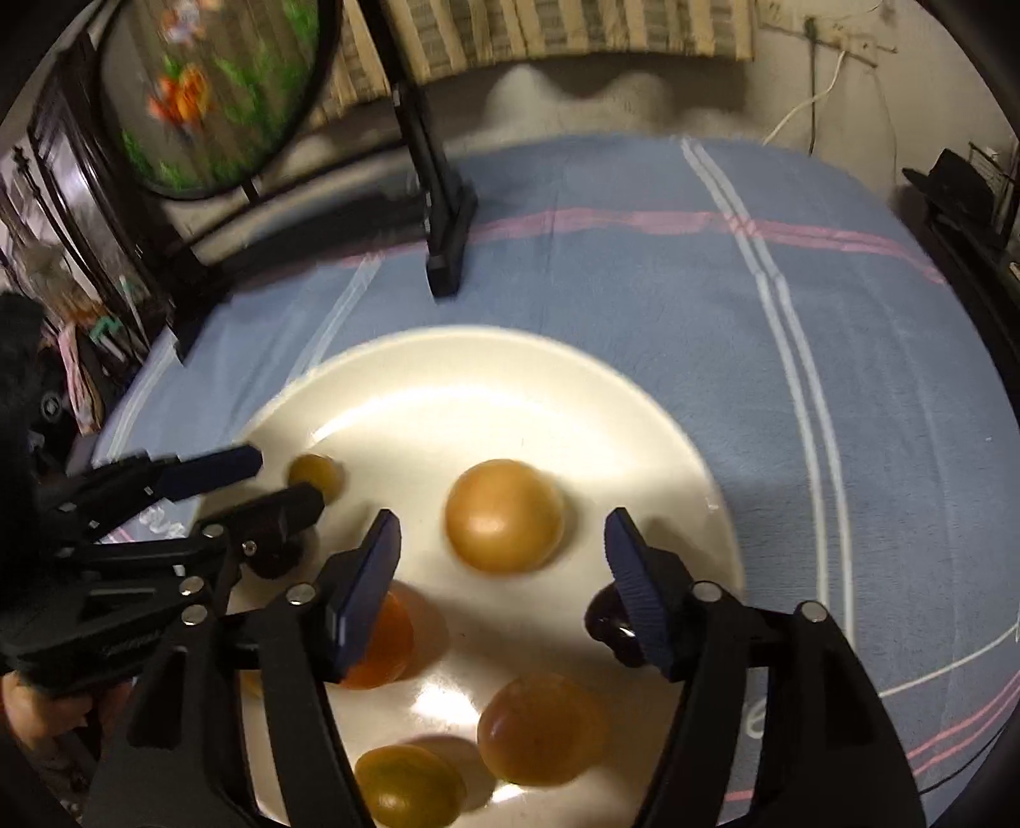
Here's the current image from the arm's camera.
Input: Quick one: is the white plate near (408, 409) farther from the lens than the small orange near (391, 645), or closer?
Output: Farther
Input: If the gripper fingers can only open to 9.4 cm, is the pale round fruit near (504, 510) narrow enough to fit between them? True or false?
Output: True
Input: As the camera sees it, how much left or right, up or down, and forward or back does the pale round fruit near (504, 510) need to travel to get to the small orange near (391, 645)?
Output: Left by 4.0 cm, down by 4.8 cm, back by 1.7 cm
Input: The white plate near (408, 409) is the goal: which vertical direction on screen gets the small orange near (391, 645) there?
Output: Up
